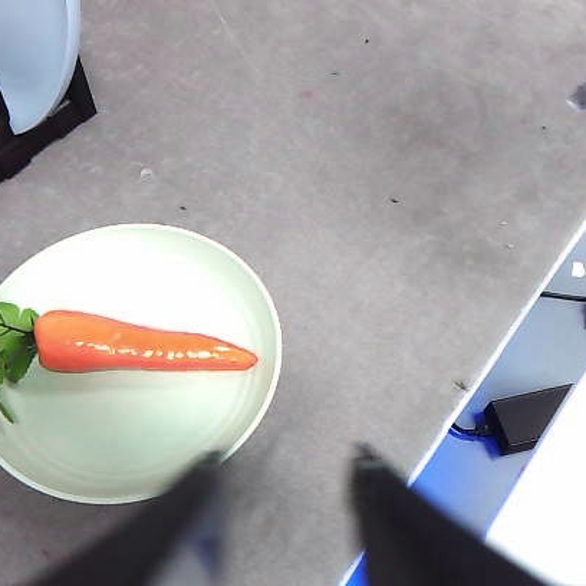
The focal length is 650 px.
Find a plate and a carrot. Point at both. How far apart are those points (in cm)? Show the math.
Plate: pixel (98, 437), depth ≈ 41.0 cm
Carrot: pixel (75, 341), depth ≈ 40.7 cm
Offset in the image plane ≈ 6.2 cm
Depth offset = 41.0 − 40.7 = 0.3 cm
Distance = √(offset in the image plane² + depth offset²) = √(6.2² + 0.3²) = 6.2 cm
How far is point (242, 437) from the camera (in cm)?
39.6
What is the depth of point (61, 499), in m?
0.403
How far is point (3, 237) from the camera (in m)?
0.492
